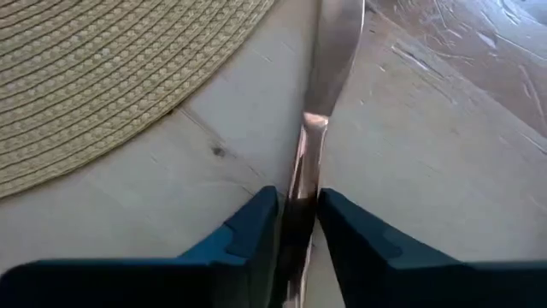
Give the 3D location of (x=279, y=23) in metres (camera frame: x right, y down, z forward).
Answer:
(0.003, -0.052, 0.109)

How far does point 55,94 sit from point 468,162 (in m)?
0.160

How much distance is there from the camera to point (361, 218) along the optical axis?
0.258 ft

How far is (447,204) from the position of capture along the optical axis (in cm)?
10.9

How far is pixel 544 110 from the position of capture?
0.382ft

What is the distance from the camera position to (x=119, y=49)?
101 mm

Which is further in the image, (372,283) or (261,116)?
(261,116)

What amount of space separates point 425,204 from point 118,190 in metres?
0.116

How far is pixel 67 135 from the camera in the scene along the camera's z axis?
3.84 inches

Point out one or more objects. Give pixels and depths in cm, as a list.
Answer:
- copper knife (329, 63): 10.8 cm
- placemat (112, 77): 10.1 cm

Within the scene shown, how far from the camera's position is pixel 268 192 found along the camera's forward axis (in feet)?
0.322

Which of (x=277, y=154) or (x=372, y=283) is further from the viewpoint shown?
(x=277, y=154)

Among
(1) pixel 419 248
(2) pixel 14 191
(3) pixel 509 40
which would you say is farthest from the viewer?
(3) pixel 509 40

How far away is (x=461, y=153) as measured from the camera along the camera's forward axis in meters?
0.112

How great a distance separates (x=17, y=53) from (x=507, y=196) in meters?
0.195

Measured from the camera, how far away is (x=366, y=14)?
0.369 feet

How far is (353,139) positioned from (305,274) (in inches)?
2.10

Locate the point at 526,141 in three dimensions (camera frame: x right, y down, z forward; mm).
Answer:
(106, -6, 115)
